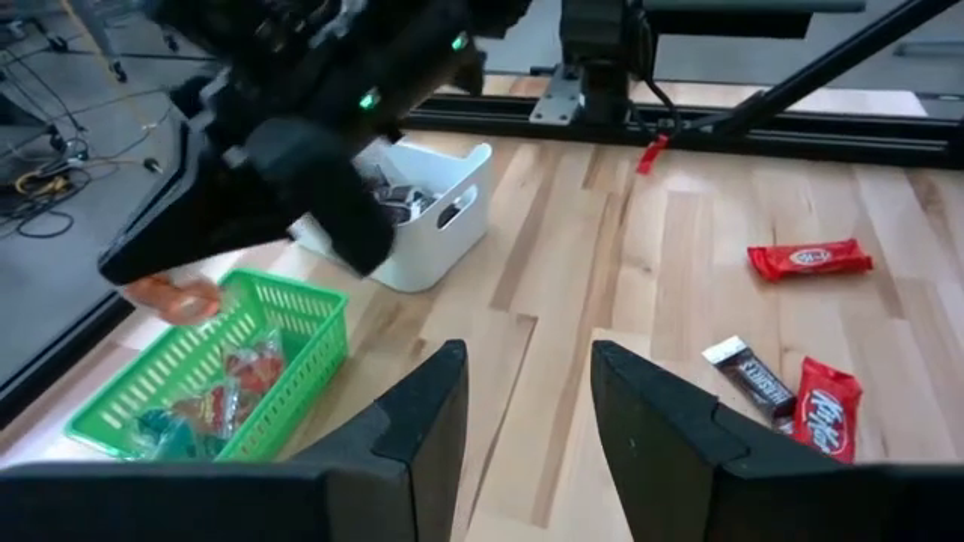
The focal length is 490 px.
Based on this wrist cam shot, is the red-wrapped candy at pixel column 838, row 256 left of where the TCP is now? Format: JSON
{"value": false}
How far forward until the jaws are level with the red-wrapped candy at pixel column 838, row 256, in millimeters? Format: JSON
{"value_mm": 275}
